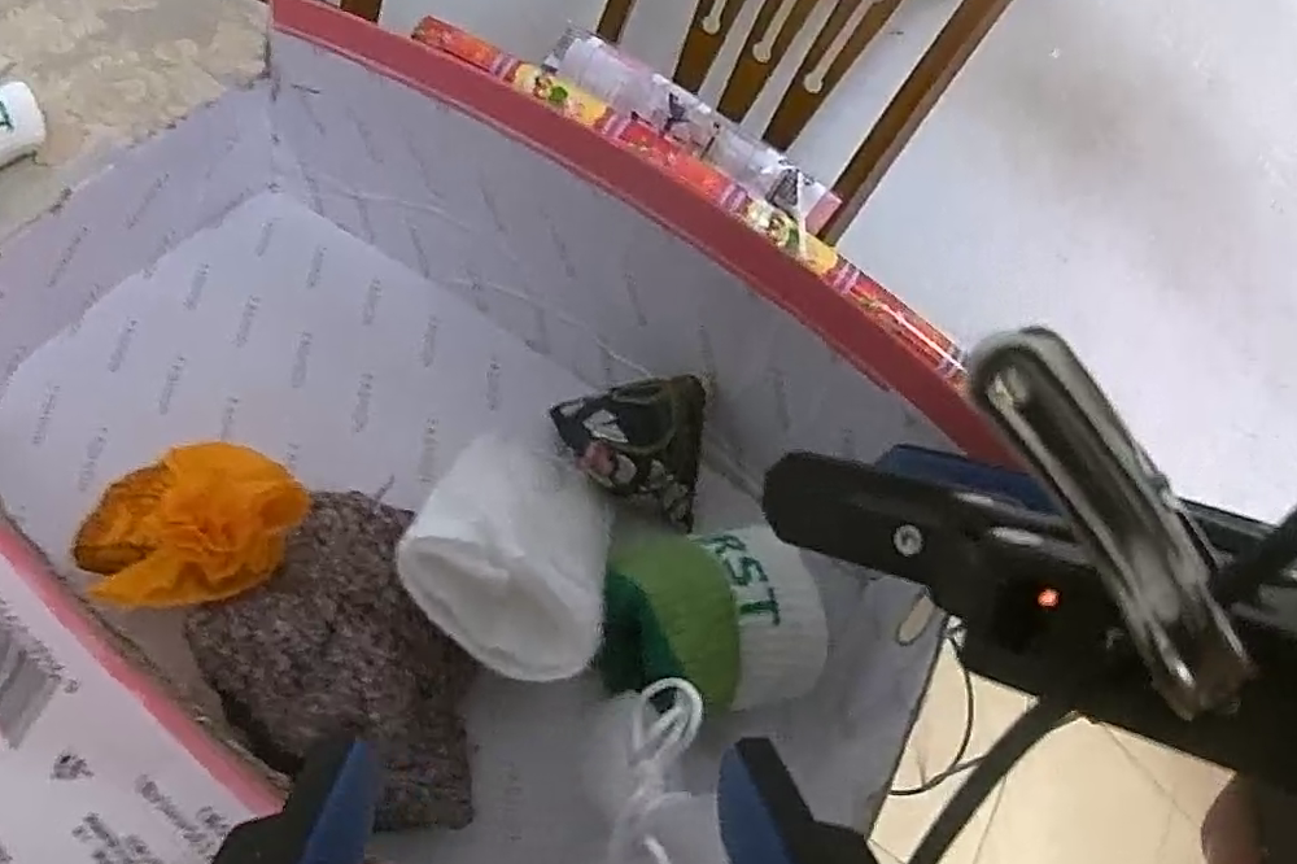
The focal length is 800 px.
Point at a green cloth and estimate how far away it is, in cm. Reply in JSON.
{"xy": [671, 619], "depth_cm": 19.1}
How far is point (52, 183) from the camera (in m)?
0.267
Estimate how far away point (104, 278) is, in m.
0.236
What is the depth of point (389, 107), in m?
0.223
